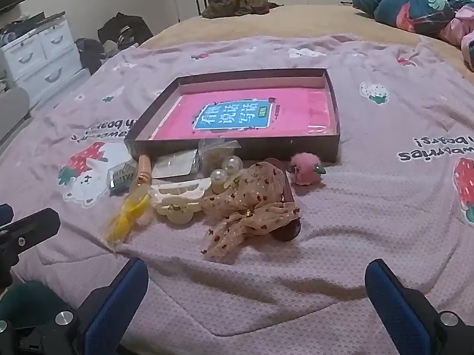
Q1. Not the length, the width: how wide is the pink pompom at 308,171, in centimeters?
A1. 3.2 cm

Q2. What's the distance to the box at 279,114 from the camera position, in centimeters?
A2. 42.3 cm

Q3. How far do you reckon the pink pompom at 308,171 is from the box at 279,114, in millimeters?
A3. 170 mm

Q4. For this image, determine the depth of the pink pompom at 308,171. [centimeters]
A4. 28.8 cm

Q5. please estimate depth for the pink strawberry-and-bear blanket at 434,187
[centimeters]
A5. 26.7 cm

